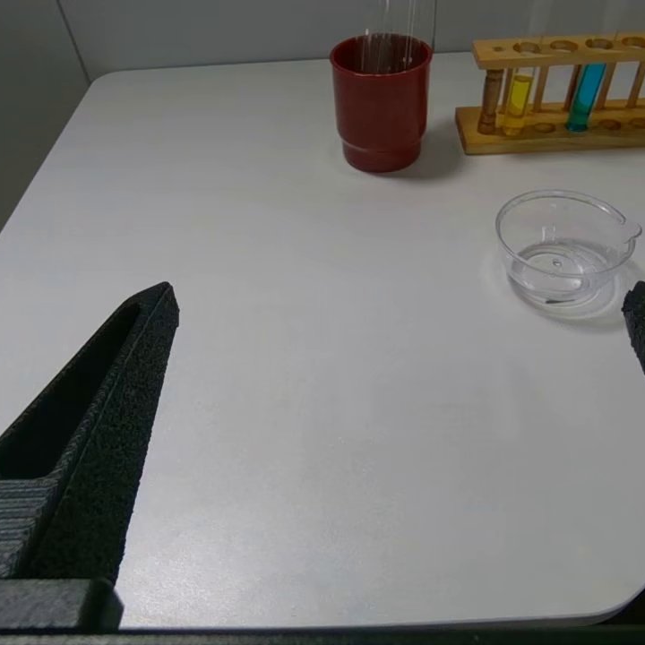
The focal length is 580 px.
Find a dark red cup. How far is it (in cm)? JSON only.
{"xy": [381, 97], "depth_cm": 44.4}
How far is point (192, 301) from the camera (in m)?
0.400
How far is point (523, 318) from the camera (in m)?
0.373
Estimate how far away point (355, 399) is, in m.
0.338
